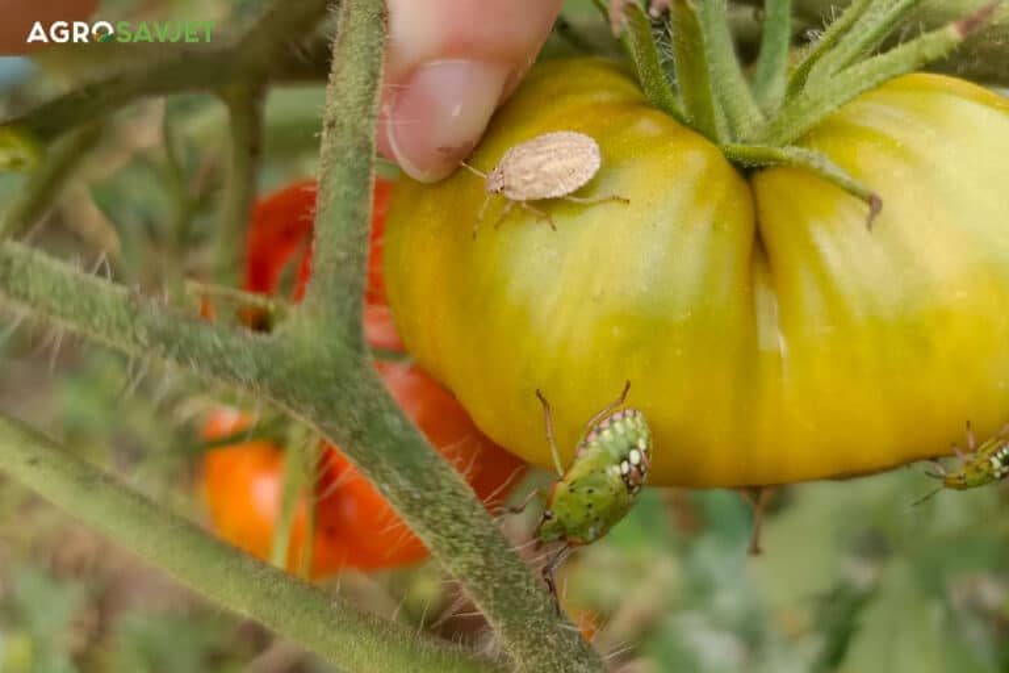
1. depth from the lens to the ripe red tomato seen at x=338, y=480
186 mm.
